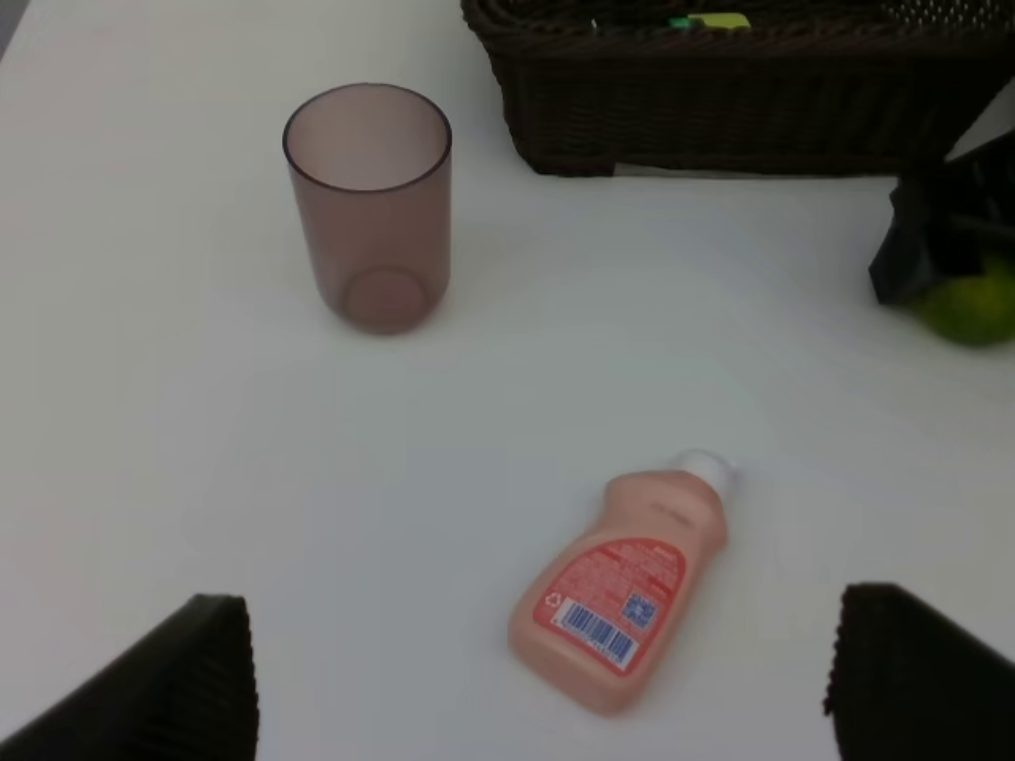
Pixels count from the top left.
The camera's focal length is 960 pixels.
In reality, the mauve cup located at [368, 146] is 6 centimetres wide.
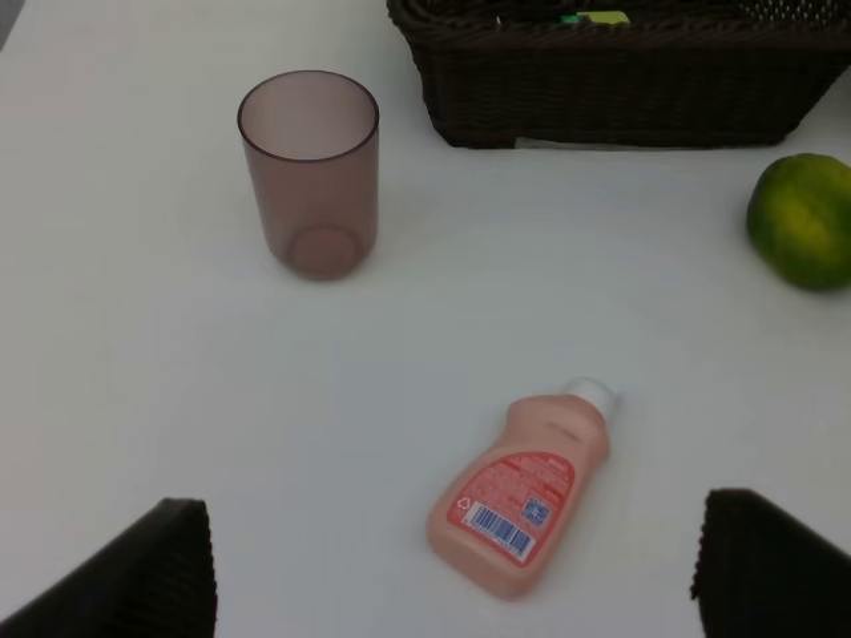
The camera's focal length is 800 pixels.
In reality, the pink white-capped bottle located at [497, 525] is 5 centimetres wide.
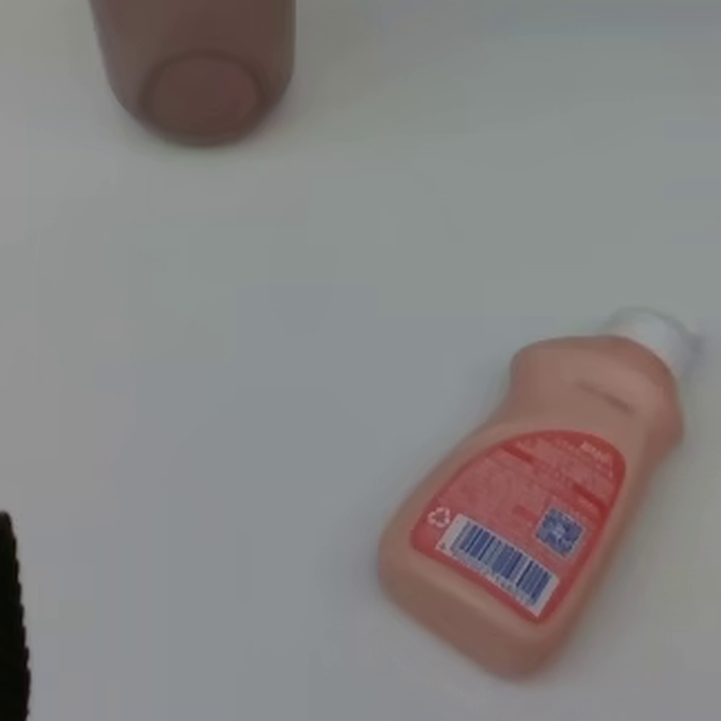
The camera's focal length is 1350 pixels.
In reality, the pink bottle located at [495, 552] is 5 centimetres wide.
